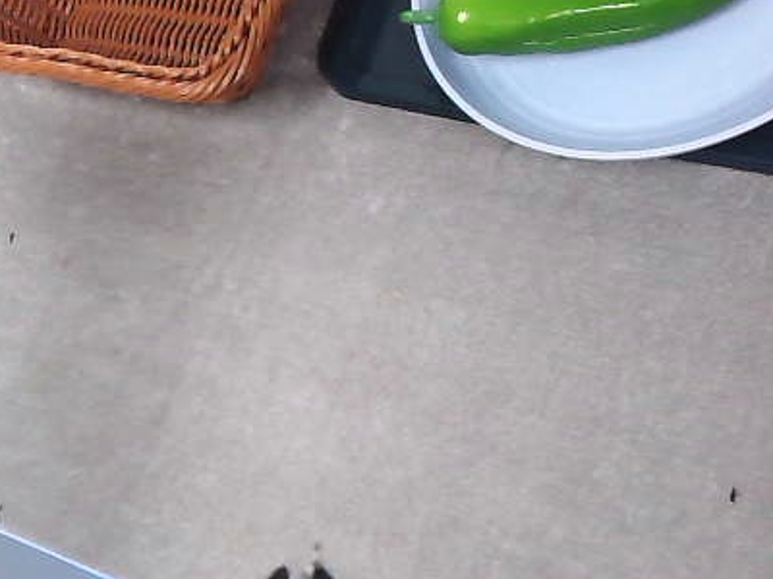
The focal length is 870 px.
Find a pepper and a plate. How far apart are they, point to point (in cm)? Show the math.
Pepper: pixel (491, 14), depth ≈ 36.9 cm
Plate: pixel (690, 87), depth ≈ 36.8 cm
Difference in the image plane ≈ 8.9 cm
Depth difference = 36.9 - 36.8 = 0.1 cm
Distance = √(difference in the image plane² + depth difference²) = √(8.9² + 0.1²) = 8.9 cm
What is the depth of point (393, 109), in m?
0.425
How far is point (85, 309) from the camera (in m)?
0.465
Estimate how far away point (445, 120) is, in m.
0.414
